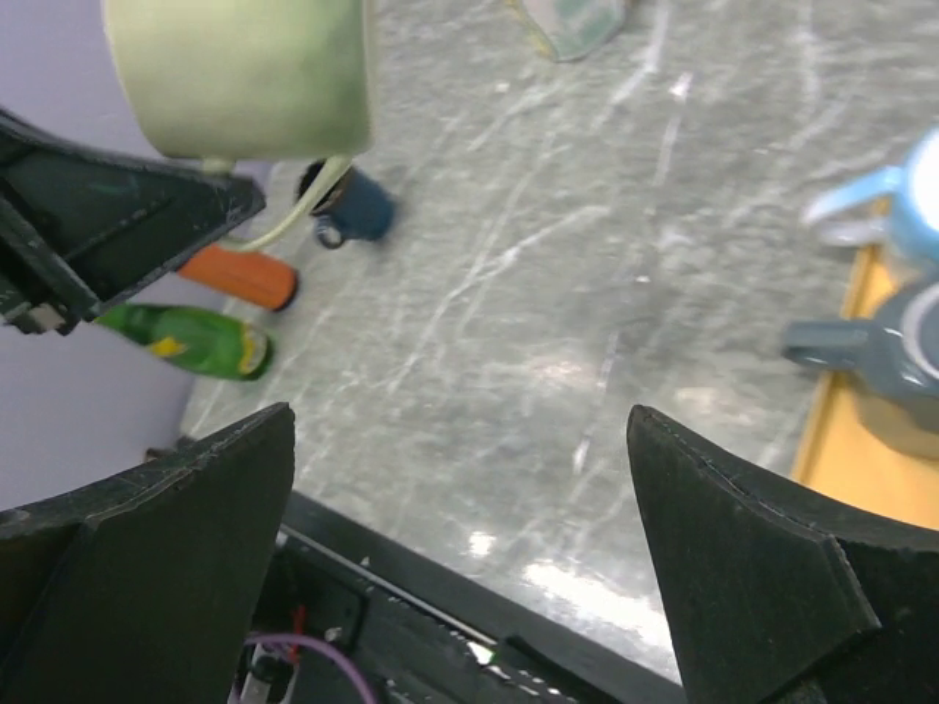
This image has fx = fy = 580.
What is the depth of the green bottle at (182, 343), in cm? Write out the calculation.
Real span ≈ 5.9 cm
Edges: (176, 366), (194, 308)
Apparent span = √((194 - 176)² + (366 - 308)²) = 61 px
Distance from the camera = focal length · real span / apparent span = 580 · 5.9 / 61 = 56.1 cm
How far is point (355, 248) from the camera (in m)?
0.607
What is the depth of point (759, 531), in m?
0.078
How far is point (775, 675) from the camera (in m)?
0.076
